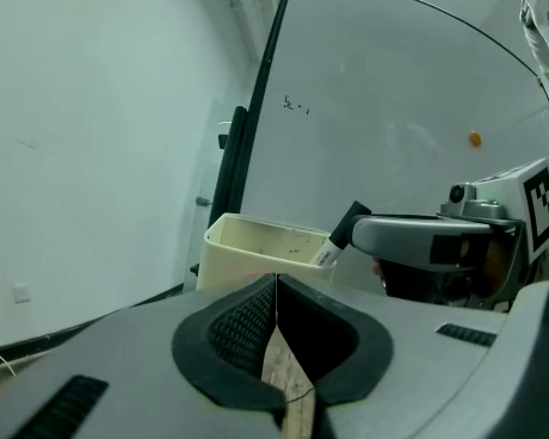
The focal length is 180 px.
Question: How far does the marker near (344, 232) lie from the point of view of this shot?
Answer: Roughly 14.4 cm from the viewpoint.

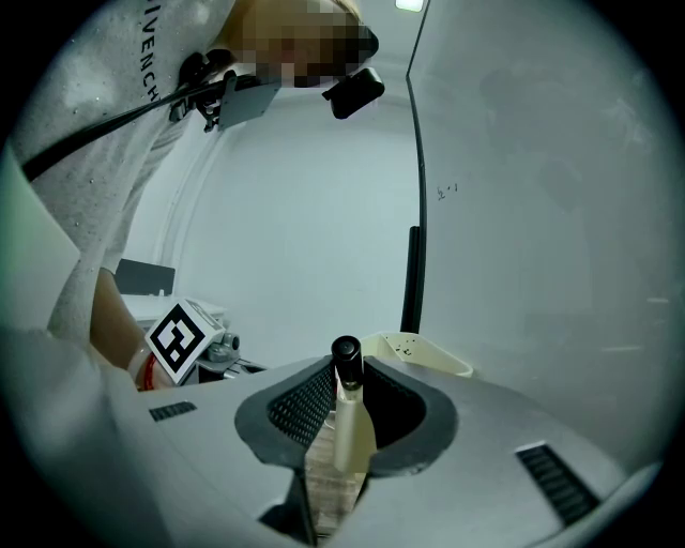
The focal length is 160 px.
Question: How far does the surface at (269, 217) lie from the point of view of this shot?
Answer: Roughly 149.3 cm from the viewpoint.

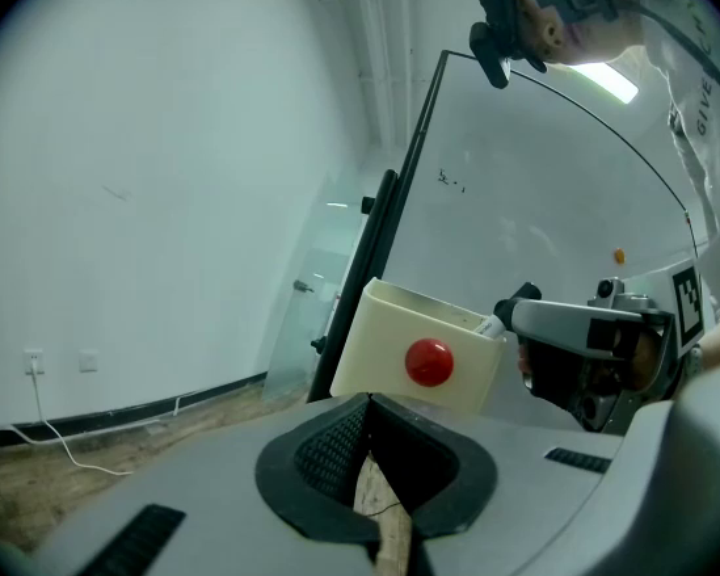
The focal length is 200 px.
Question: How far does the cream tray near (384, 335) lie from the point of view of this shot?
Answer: Roughly 13.5 cm from the viewpoint.

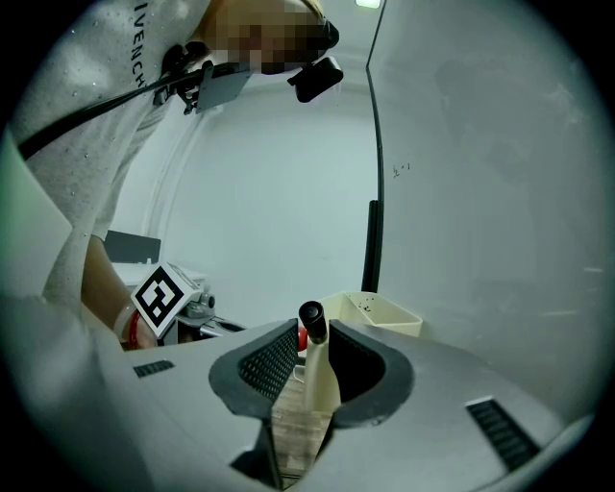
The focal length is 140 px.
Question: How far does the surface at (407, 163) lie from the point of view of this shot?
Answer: Roughly 15.2 cm from the viewpoint.

